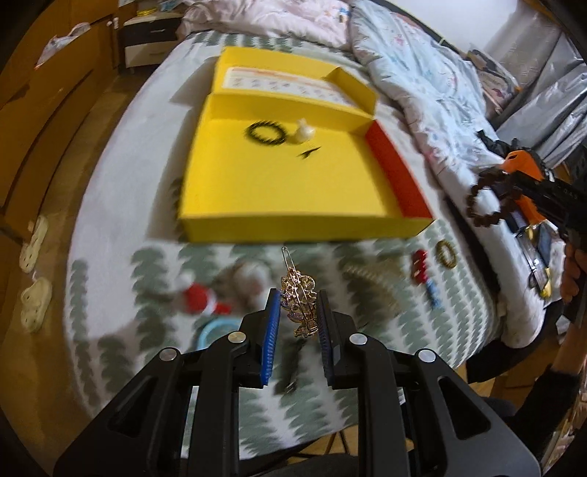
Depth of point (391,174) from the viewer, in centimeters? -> 37.6
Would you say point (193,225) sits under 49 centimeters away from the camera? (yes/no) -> yes
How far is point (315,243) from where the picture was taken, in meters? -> 0.300
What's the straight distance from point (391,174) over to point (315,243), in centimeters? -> 20.8
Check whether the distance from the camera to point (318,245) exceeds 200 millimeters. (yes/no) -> yes
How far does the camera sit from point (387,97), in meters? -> 0.606
